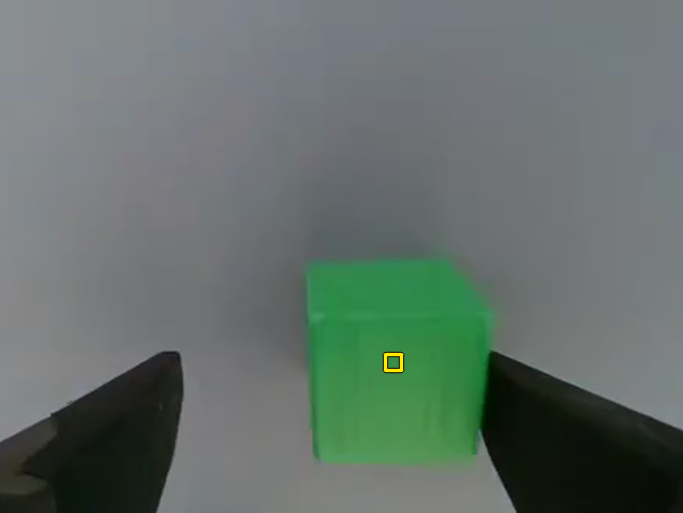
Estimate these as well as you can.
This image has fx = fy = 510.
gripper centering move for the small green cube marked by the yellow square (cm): 1.0 right, 1.4 up
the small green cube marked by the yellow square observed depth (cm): 8.8
